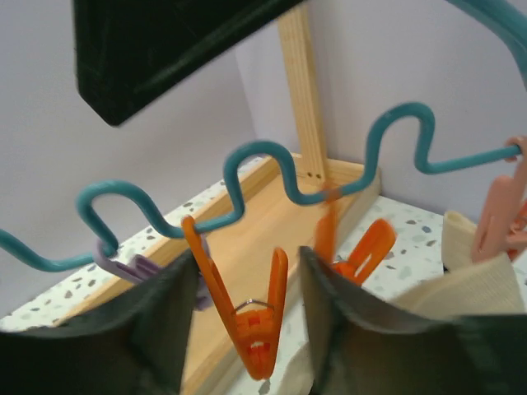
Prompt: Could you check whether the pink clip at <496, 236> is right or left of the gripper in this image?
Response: Right

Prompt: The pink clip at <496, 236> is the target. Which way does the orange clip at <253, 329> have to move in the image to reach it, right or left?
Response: Right

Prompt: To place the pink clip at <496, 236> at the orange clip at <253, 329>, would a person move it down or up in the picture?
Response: Down

